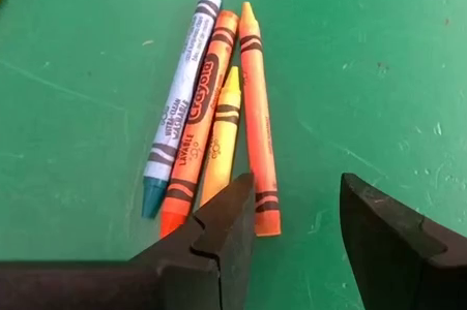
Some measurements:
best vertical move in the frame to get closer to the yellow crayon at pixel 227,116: up
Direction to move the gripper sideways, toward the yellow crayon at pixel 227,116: left.
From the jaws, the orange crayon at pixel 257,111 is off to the left as seen in the photo.
